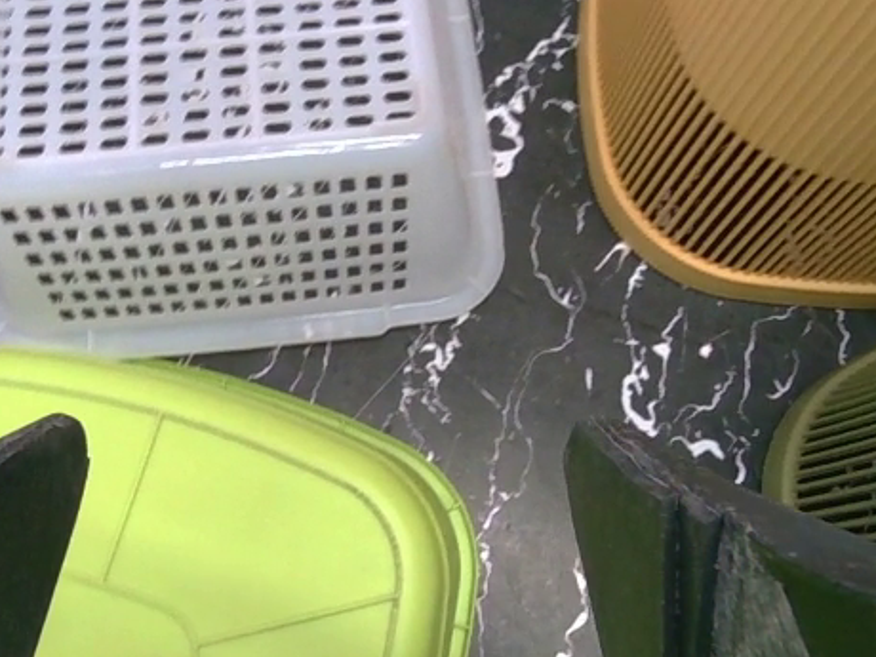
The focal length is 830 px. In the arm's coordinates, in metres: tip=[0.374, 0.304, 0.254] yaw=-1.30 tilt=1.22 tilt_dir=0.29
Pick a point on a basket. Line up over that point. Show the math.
Basket: at (218, 153)
Spot straight below the gripper: (360, 531)
Error right in the picture ≈ -0.052 m
Error up in the picture ≈ 0.138 m
Picture right, in the arm's axes = (cos(yaw), sin(yaw)) = (cos(-1.30), sin(-1.30)) = (0.267, -0.964)
Picture up, in the arm's axes = (-sin(yaw), cos(yaw)) = (0.964, 0.267)
Move = error right · picture right + error up · picture up = -0.052 · (0.267, -0.964) + 0.138 · (0.964, 0.267) = (0.119, 0.087) m
New position = tip + move = (0.374, 0.304) + (0.119, 0.087) = (0.493, 0.391) m
Distance to move = √(0.119² + 0.087²) = 0.147 m
Lined up already (within 0.02 m)? 0.147 ≥ 0.02, so no
